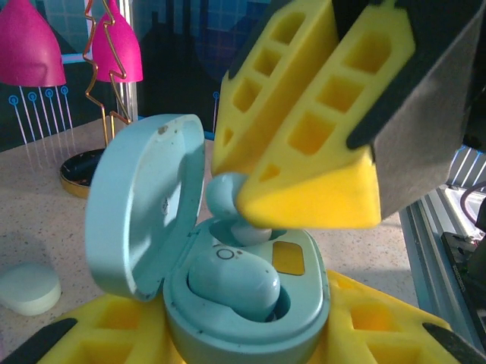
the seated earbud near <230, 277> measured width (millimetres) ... 12
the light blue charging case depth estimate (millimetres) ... 75
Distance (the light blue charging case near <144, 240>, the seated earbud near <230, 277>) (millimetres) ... 26
